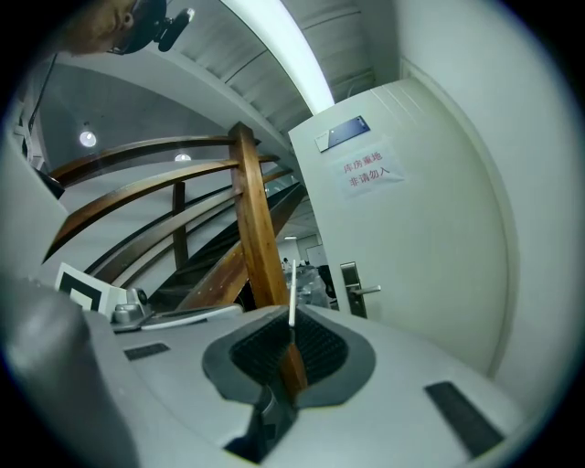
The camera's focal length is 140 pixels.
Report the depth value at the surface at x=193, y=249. 1545 millimetres.
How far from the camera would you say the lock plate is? Maybe 573 millimetres.
